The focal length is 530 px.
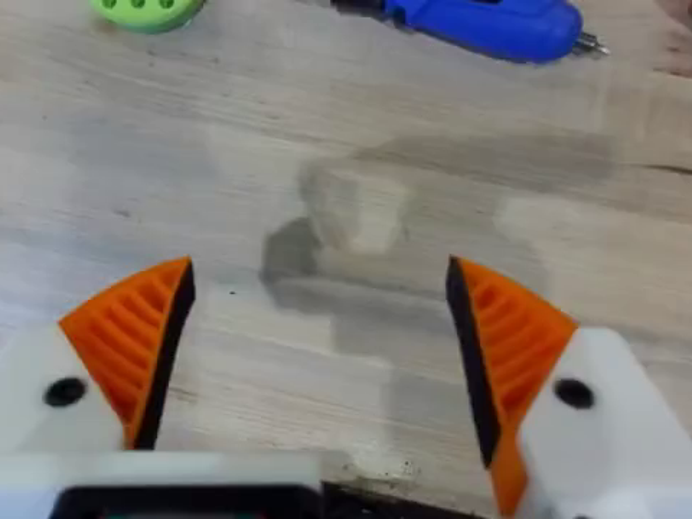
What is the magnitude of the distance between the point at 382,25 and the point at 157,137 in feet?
0.57

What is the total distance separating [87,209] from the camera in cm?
37.5

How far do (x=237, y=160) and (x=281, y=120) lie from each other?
0.139 ft

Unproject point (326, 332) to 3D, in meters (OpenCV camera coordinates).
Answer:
(-0.015, 0.054, 0.388)

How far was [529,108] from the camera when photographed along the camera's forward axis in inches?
14.17

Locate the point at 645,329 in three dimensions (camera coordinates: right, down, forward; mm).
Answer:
(210, 49, 384)

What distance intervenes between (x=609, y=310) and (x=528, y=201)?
0.10 m

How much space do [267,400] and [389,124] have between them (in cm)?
22.1

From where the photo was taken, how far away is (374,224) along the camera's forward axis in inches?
14.73

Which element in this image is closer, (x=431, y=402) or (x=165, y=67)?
(x=165, y=67)

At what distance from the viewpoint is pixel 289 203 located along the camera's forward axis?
37.2 cm

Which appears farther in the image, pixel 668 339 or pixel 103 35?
pixel 668 339

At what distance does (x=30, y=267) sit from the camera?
38.3 centimetres

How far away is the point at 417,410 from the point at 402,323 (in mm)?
67

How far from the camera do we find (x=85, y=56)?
1.169ft

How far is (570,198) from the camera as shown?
0.37m

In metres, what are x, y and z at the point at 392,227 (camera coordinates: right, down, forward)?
(0.033, -0.023, 0.374)

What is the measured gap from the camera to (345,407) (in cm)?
39.8

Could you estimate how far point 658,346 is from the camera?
386 mm

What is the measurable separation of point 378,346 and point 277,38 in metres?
0.23
